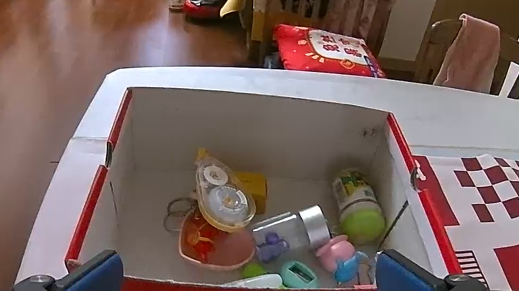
If a strip of tape covers one side edge of the picture far enough to hide the pink-and-blue toy but not the correction tape dispenser, which edge is it on: right or left?
(a) left
(b) right
(b) right
To move the red-and-white patterned cloth at (518, 198) to the centre of the picture, should it be slid left or right?
(a) left
(b) right
(a) left
Which side of the image centre has room free of the green-capped bottle at (360, 204), left or right?
(a) left
(b) right
(a) left
To centre the pink-and-blue toy in the next shot, should the wrist yaw left or right?
(a) right
(b) left
(a) right
Measuring each object's horizontal distance from the right edge of the image, which is closer, the silver lid or the correction tape dispenser?
(a) the correction tape dispenser
(b) the silver lid
(b) the silver lid
After exchanging the two side halves of this picture, would the right half contain the green-capped bottle at (360, 204)?
(a) no
(b) yes
(a) no
